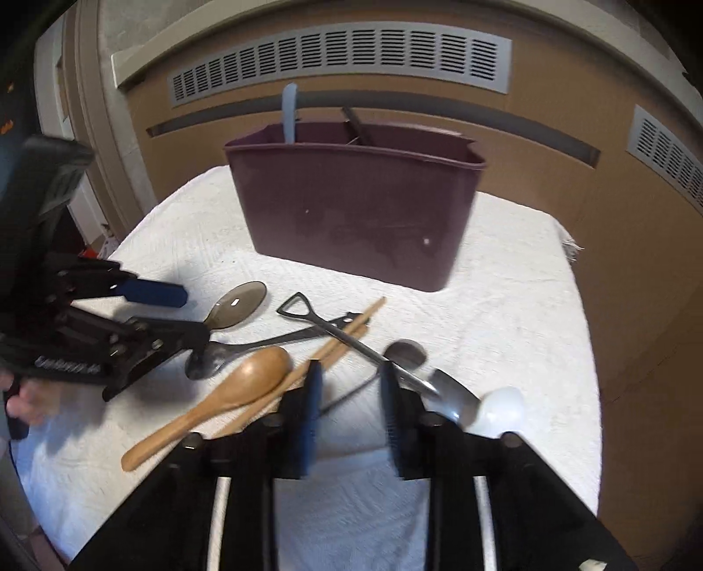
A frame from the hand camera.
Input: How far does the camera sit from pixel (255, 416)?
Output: about 14.3 cm
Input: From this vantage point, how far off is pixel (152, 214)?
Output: about 31.1 cm
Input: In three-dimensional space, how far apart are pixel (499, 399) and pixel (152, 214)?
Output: about 46.5 cm
